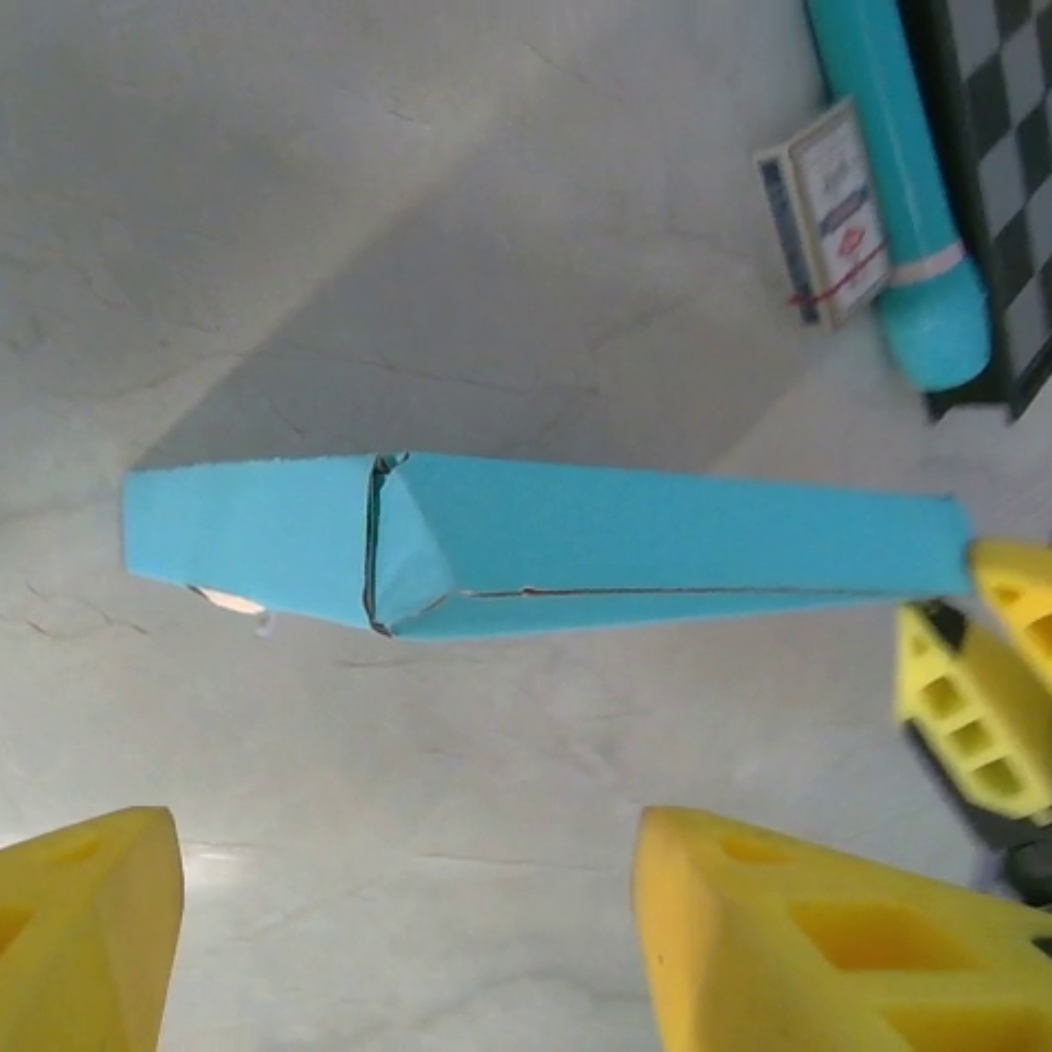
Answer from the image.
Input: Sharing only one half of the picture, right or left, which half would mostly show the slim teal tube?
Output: right
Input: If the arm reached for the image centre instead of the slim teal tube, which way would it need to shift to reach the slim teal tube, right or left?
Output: right
